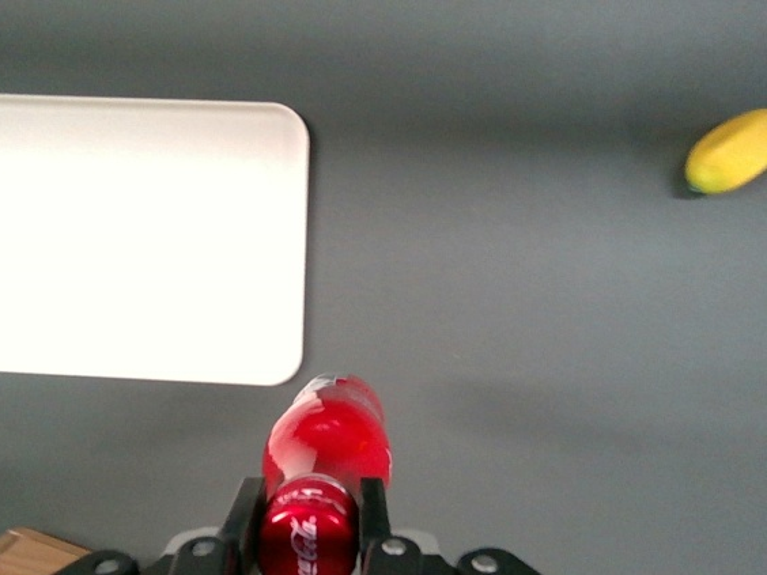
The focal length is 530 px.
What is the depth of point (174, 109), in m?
0.492
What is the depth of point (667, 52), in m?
0.476
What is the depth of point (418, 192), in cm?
49.8
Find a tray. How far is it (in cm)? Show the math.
Pixel: (114, 238)
Endpoints: (101, 377), (111, 100)
Apparent span = √((111 - 101)² + (377 - 100)²) = 277 px
Real span ≈ 27.0 cm
Depth = focal length × real span / apparent span = 530 × 27.0 / 277 = 51.7 cm
